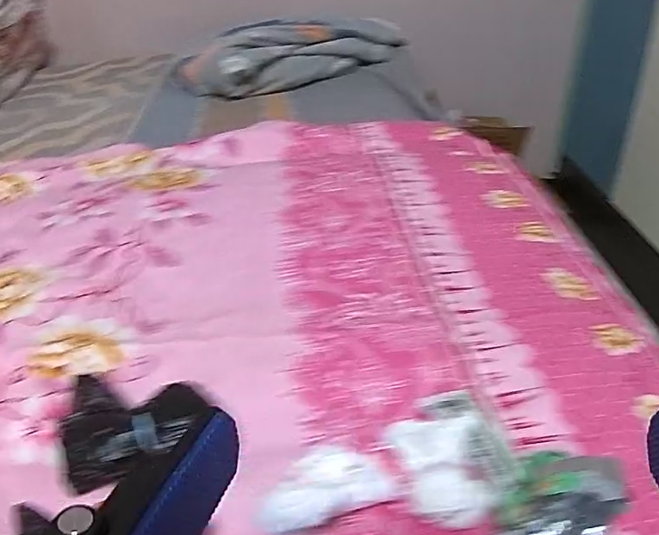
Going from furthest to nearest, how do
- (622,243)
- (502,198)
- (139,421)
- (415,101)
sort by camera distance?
(622,243) → (415,101) → (502,198) → (139,421)

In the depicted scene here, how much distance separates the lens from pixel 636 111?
4.222 feet

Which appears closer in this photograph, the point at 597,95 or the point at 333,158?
the point at 333,158

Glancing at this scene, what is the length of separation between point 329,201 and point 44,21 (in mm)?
1484

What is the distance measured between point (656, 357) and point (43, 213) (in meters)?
0.694

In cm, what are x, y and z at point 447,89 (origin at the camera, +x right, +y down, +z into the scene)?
(37.8, -59.6, 166.7)

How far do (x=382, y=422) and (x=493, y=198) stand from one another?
366 mm

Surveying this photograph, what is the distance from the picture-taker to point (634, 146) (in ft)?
4.314

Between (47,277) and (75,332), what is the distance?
104 millimetres

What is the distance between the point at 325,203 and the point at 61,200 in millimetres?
347

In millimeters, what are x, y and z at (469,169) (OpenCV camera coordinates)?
(184, -132, 682)

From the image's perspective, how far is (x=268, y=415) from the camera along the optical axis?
354 mm

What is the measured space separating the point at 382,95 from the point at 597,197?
0.887 metres

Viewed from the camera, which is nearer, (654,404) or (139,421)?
(139,421)

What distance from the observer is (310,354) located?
40.0cm

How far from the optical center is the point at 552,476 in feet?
0.807

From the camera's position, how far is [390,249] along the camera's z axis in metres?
0.518

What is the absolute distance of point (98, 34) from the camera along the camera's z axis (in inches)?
59.33

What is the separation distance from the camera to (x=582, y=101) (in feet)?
5.223

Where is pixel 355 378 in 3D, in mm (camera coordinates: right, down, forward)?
(17, 80, 378)

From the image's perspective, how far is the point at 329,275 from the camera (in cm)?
48.5

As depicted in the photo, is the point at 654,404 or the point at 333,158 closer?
the point at 654,404

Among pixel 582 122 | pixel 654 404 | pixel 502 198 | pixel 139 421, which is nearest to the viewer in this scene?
pixel 139 421
